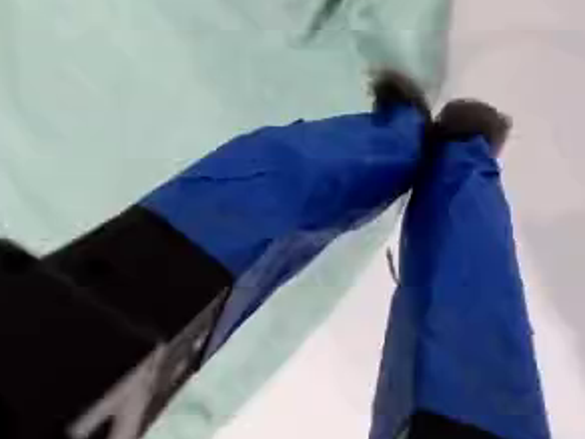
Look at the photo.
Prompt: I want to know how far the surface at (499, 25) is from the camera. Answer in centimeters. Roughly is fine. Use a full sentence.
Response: By my estimate, the surface at (499, 25) is 28cm from the camera.

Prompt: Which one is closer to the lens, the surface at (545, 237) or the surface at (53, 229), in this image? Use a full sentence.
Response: In the depth comparison of the surface at (545, 237) and the surface at (53, 229), the closer one is the surface at (545, 237).

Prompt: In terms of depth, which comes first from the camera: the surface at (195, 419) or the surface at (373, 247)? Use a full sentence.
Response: Of the surface at (195, 419) and the surface at (373, 247), nearest the camera position is the surface at (373, 247).

